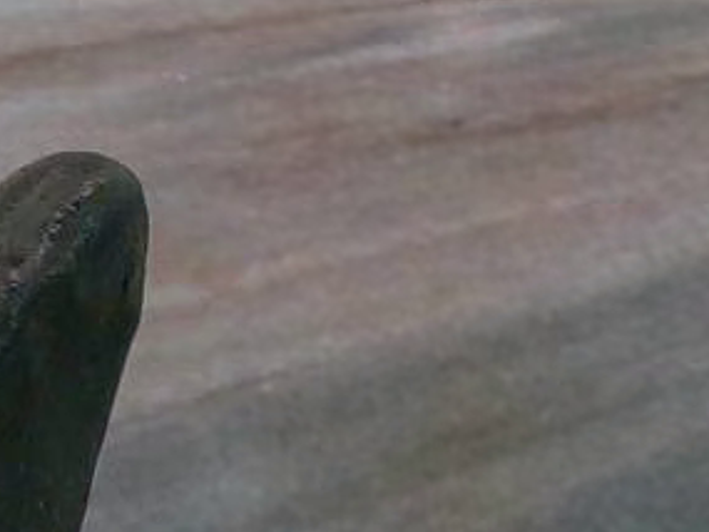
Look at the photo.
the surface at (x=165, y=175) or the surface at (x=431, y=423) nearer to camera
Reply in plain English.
The surface at (x=431, y=423) is closer.
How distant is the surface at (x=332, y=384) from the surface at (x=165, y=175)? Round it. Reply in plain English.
Approximately 2 inches.
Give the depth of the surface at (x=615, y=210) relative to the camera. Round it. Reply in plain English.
Approximately 7 inches.
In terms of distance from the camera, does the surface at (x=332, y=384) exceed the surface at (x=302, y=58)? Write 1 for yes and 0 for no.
0
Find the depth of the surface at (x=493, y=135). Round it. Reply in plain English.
Maybe 8 inches.
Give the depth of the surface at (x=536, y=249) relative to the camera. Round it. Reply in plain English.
7 inches, roughly.
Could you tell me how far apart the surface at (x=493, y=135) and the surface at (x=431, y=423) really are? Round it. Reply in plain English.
The distance is about 3 inches.
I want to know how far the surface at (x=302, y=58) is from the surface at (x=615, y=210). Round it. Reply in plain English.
Best guess: 3 inches.
